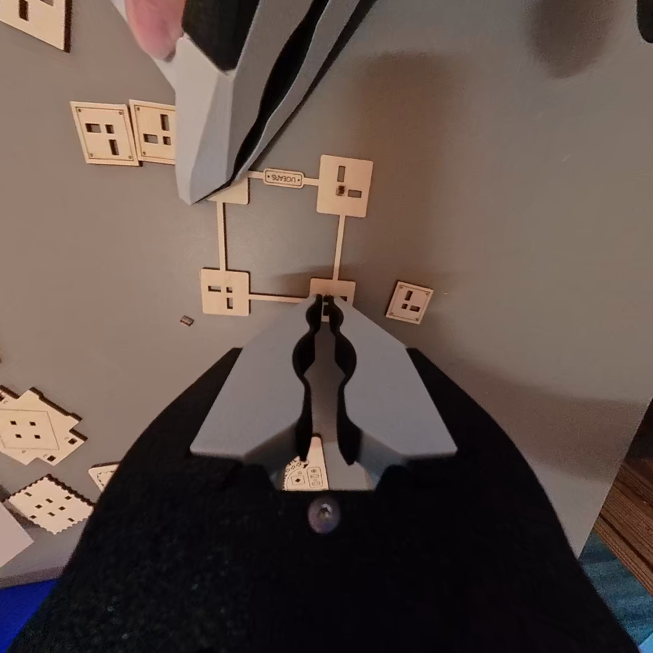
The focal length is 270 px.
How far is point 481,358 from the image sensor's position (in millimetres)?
184

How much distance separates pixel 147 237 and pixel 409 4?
15.4 centimetres

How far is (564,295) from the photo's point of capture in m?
0.17

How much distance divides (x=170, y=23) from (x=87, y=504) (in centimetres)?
28.9

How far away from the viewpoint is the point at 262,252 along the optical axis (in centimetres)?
14.7

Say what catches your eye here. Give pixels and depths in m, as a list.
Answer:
- small wooden peg (341, 190): 0.133 m
- stray peg (186, 320): 0.156 m
- grey table (459, 212): 0.146 m

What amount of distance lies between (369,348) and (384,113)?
0.362ft

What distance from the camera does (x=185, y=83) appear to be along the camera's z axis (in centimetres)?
7.8

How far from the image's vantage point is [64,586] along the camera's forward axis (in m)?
0.04

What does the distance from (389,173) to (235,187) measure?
76 mm

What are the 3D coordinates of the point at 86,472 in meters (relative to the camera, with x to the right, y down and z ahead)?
(-0.173, 0.105, 0.197)

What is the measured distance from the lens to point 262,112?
0.10 meters

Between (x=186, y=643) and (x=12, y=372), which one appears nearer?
(x=186, y=643)

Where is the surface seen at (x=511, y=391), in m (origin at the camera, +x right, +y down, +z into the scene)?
(0.133, 0.047, 0.198)

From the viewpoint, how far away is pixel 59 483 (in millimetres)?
198

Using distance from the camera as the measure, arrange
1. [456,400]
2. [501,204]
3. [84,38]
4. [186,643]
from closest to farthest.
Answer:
[186,643] < [456,400] < [84,38] < [501,204]

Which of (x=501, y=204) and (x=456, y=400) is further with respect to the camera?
(x=501, y=204)

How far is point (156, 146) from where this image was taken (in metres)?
0.12
